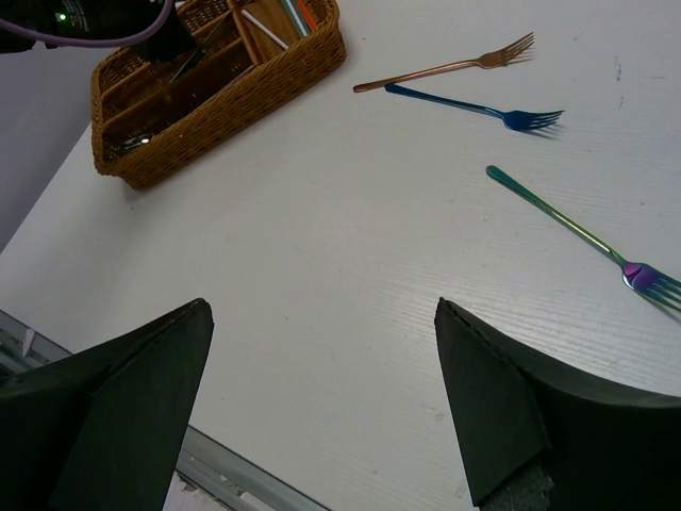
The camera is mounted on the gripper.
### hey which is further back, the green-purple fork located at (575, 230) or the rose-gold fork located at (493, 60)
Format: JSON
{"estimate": "rose-gold fork"}

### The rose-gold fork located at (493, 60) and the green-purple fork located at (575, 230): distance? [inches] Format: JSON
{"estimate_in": 9.2}

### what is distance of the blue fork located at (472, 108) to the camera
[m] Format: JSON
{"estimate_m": 0.450}

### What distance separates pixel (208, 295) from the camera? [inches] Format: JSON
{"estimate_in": 18.9}

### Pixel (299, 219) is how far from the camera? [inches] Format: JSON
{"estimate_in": 18.8}

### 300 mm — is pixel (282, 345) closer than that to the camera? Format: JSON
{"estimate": false}

